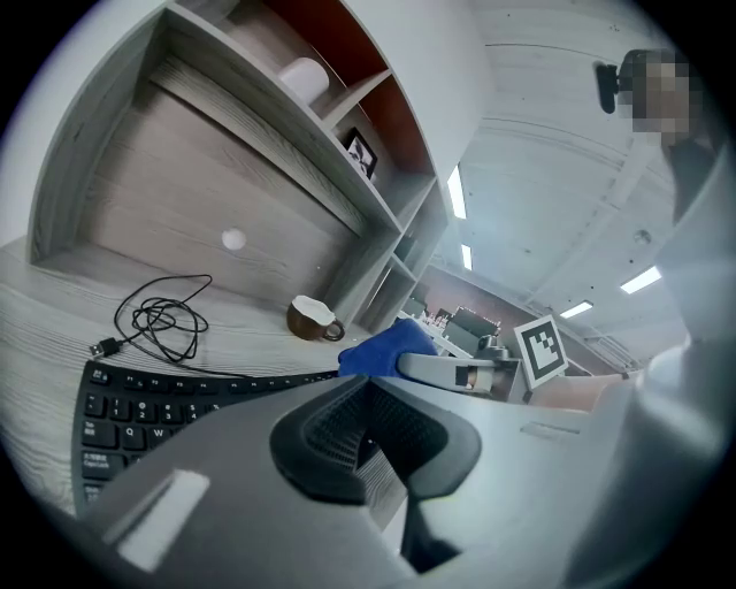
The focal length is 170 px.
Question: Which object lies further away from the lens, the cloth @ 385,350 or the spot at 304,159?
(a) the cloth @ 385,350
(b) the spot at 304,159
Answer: b

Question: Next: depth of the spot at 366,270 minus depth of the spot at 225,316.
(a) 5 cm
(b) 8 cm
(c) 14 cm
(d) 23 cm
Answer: d

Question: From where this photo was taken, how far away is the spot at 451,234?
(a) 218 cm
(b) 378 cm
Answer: b

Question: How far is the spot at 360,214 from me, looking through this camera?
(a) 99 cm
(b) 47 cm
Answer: b

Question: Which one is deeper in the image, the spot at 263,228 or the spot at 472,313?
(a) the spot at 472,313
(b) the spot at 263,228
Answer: a

